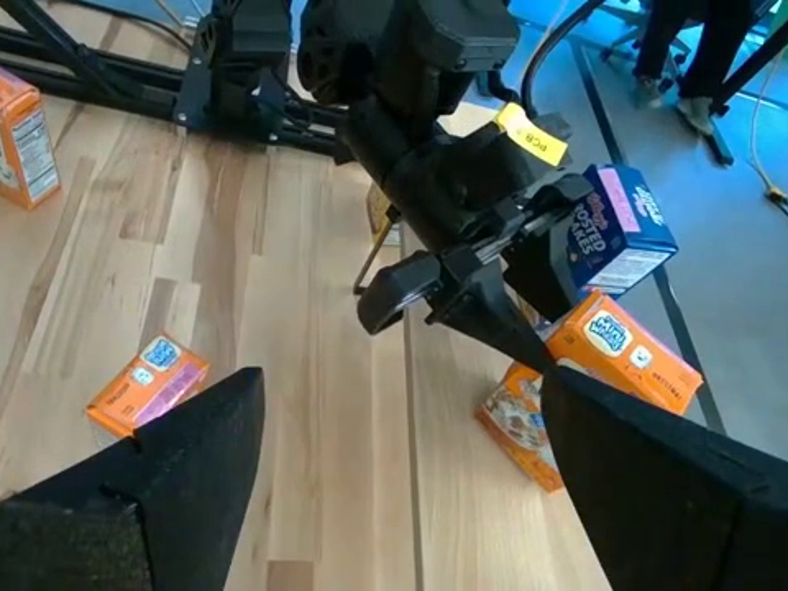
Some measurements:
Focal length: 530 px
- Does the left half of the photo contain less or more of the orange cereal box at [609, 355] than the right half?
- less
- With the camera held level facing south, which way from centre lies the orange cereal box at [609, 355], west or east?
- west
